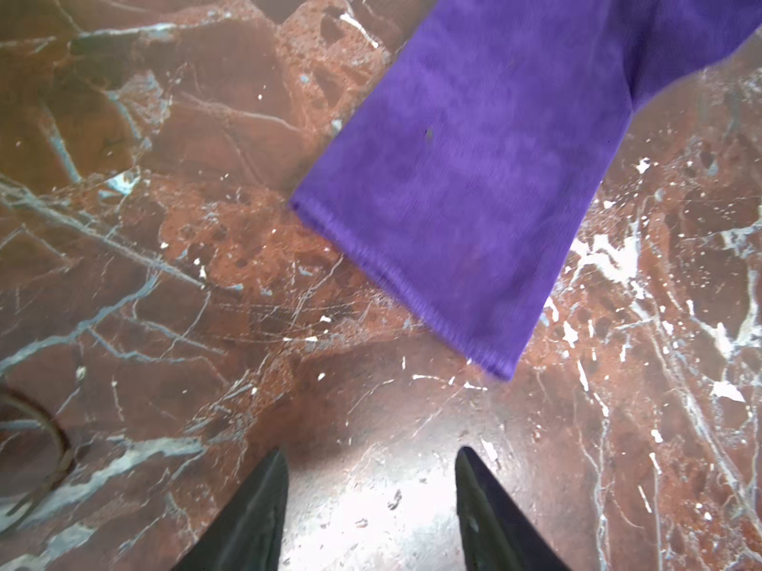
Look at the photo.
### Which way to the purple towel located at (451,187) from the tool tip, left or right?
right

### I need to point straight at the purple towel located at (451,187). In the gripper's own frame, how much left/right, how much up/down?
right by 4.7 centimetres and up by 5.2 centimetres

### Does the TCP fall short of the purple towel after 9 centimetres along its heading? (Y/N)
Y

